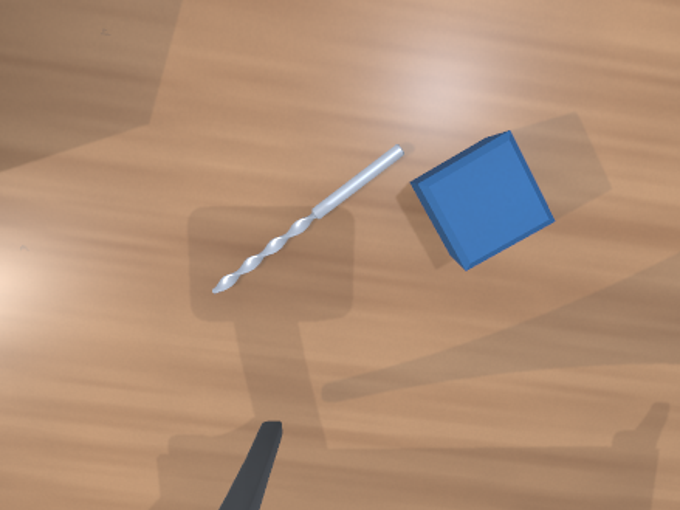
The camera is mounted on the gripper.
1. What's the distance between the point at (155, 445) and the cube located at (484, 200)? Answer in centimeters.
10.9 centimeters
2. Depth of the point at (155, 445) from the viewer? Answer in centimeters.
12.2 centimeters
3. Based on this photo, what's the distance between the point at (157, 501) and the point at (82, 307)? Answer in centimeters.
5.9 centimeters
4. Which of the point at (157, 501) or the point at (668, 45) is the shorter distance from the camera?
the point at (668, 45)
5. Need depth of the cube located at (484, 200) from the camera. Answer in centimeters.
8.3 centimeters
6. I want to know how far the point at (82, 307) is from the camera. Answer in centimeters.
11.6 centimeters
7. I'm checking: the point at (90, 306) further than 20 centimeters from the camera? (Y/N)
N
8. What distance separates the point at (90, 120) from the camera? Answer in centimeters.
10.6 centimeters
